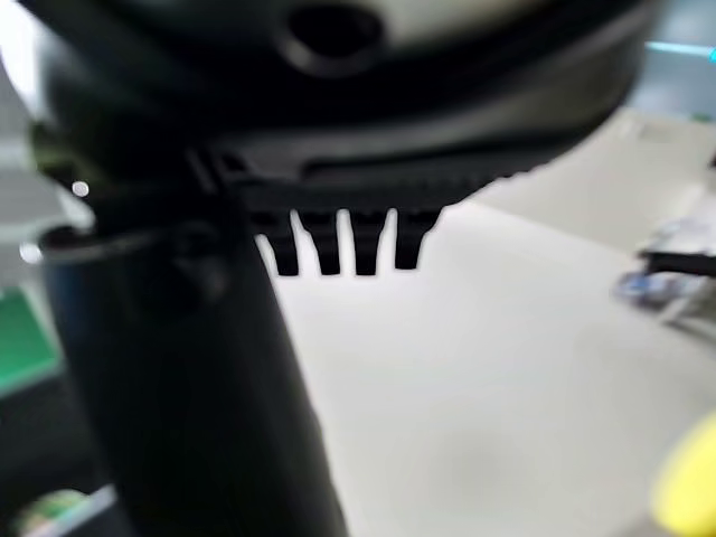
(1) is the spot at pixel x=394, y=175 nearer to camera compared to the spot at pixel x=333, y=241
Solution: Yes
(2) Where along the depth axis is the spot at pixel x=559, y=29, counting from the camera? (Unit: cm) Reply in plain English.
Solution: Close to 4.3 cm.
(3) depth from camera for the spot at pixel x=521, y=118
(Unit: cm) Reply in plain English.
Solution: 5.2 cm, roughly.
(4) Tell me the distance from the viewpoint to the spot at pixel x=346, y=165. (Unit: cm) Reply in plain English.
Solution: It's roughly 5.9 cm from the lens.
